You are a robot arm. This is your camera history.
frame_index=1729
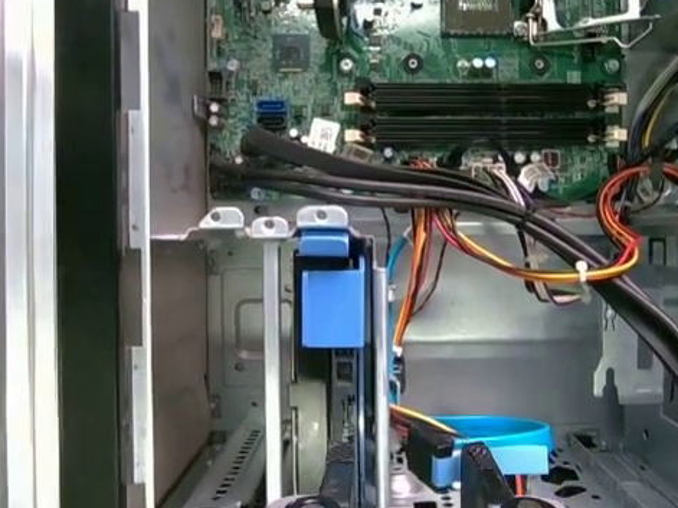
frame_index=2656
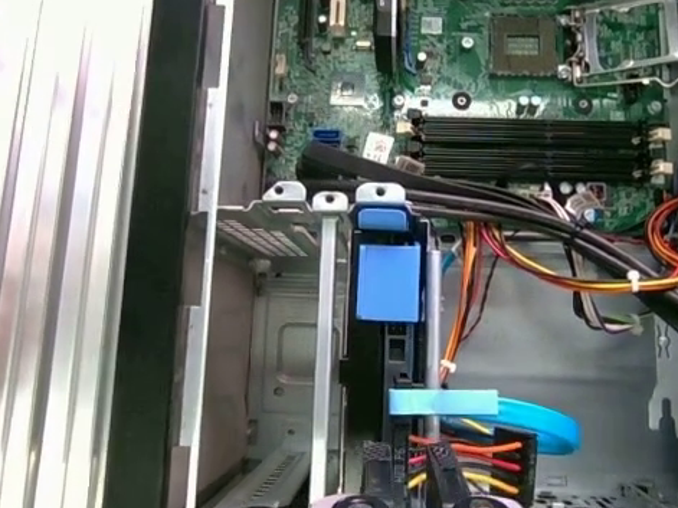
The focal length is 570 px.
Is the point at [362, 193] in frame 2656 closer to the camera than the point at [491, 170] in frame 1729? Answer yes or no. Yes
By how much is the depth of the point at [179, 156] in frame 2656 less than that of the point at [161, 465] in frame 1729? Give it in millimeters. 60 millimetres
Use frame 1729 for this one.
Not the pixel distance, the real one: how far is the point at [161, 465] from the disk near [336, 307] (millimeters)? 119 millimetres
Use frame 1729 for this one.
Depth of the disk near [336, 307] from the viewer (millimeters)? 195 millimetres
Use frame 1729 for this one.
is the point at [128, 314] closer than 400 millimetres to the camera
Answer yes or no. Yes
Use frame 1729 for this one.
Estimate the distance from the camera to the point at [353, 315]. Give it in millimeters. 195 millimetres
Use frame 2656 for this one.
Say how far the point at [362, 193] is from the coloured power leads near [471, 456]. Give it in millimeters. 97 millimetres
